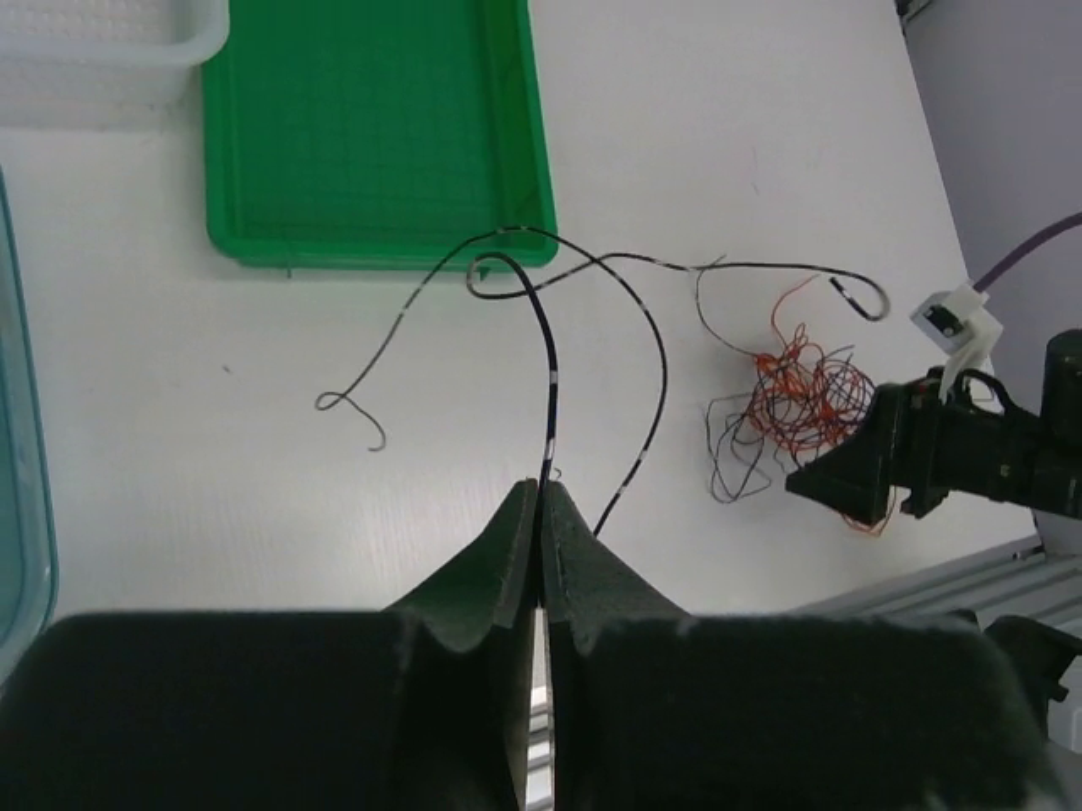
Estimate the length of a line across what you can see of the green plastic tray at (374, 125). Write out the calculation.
True size ≈ 24.4 cm
Edges: (205, 134), (541, 134)
Size in pixels = 541 - 205 = 336 px
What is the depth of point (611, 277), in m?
0.598
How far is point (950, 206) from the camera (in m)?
0.837
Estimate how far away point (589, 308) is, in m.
0.584
